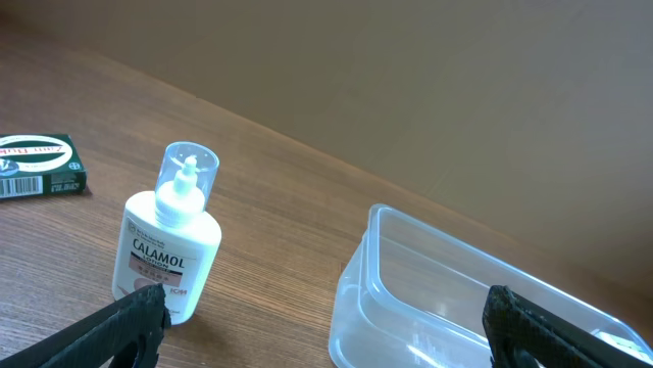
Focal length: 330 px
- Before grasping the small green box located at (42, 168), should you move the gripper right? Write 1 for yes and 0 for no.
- 0
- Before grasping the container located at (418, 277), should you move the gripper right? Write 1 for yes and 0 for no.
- 1
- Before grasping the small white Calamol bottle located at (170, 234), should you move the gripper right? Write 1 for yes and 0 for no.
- 0
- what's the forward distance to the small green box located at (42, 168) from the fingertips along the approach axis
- 18.3 cm
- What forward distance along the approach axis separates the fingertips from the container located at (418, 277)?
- 21.3 cm
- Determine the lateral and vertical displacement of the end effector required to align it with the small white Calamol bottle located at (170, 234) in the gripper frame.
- 9.2 cm left, then 4.0 cm down
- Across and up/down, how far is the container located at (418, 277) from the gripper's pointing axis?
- 10.1 cm right, then 18.1 cm down
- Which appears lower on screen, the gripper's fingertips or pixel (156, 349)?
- pixel (156, 349)
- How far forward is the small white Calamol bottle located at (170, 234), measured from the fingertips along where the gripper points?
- 9.0 cm
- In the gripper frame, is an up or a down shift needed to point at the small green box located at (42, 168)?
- down
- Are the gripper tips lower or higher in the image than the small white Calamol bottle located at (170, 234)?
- lower
